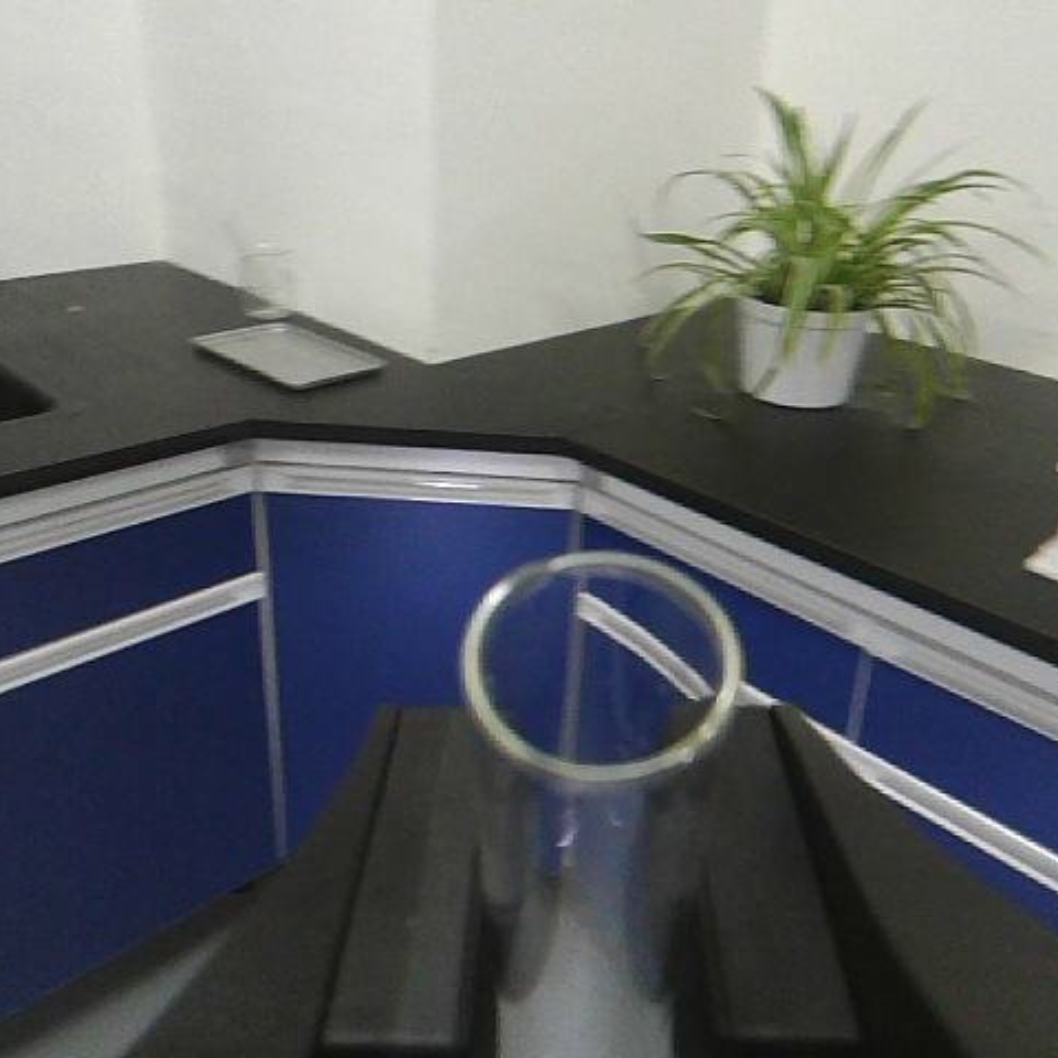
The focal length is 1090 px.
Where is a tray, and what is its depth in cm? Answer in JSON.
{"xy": [287, 353], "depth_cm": 139.5}
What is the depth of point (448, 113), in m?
1.314
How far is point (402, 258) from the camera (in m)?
1.402
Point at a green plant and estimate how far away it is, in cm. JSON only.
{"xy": [807, 243], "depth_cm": 132.0}
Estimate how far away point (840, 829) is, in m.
0.089
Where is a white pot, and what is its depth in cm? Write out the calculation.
Location: (816, 375)
Edges: (740, 350), (858, 363)
Span in pixels = sqrt((858 - 740)^2 + (363 - 350)^2) = 119 px
Real span ≈ 14.6 cm
Distance from the camera = focal length * real span / span in pixels = 1090 * 14.6 / 119 = 133.7 cm
